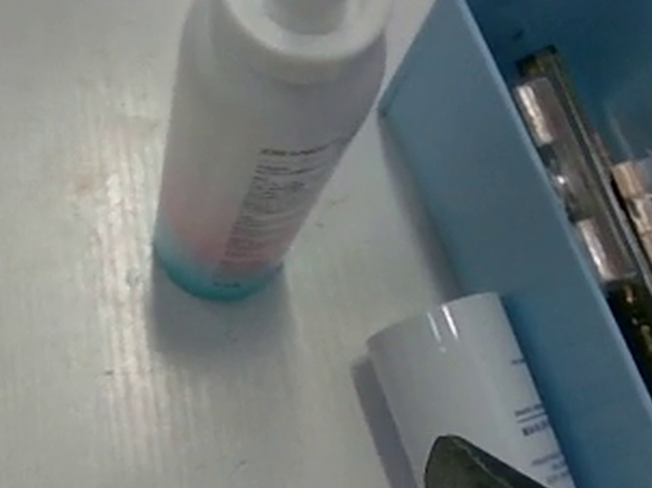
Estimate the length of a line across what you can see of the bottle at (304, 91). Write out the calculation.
Physical span ~ 4.1 cm
Opposite edges: (178, 73), (373, 101)
Span in pixels = sqrt((373 - 178)**2 + (101 - 73)**2) = 197 px
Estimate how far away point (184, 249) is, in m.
0.25
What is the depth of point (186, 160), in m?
0.20
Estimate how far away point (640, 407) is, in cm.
21.7
